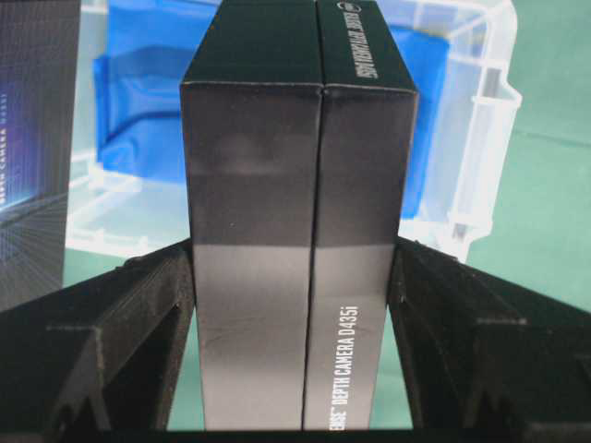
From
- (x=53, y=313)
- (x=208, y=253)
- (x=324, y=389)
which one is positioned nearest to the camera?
(x=53, y=313)

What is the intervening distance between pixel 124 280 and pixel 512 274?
461 millimetres

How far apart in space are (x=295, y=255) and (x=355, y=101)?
0.041m

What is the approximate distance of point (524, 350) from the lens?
0.086m

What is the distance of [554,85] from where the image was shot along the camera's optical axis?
18.68 inches

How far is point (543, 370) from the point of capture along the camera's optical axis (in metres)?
0.081

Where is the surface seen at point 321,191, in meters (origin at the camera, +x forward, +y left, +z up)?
(0.136, -0.007, 0.009)

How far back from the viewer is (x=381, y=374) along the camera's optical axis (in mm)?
566

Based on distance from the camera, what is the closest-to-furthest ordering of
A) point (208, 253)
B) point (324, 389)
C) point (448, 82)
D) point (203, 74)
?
point (203, 74), point (208, 253), point (324, 389), point (448, 82)

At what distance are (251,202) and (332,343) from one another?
0.049 meters

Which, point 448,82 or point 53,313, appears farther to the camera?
point 448,82

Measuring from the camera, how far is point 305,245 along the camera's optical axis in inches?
5.68

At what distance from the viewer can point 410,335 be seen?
0.138 metres

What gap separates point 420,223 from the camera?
47.9 cm

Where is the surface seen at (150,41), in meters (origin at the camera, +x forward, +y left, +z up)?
(0.490, 0.115, 0.153)

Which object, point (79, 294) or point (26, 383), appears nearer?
point (26, 383)

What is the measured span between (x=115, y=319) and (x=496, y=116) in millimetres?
287

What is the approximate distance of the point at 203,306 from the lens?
154 millimetres

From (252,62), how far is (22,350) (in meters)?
0.076

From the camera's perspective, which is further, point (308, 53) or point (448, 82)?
point (448, 82)

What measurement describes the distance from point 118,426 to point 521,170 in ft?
1.484

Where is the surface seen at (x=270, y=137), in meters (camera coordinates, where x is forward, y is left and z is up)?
(0.128, 0.005, 0.020)

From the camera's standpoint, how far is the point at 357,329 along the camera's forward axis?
160 millimetres
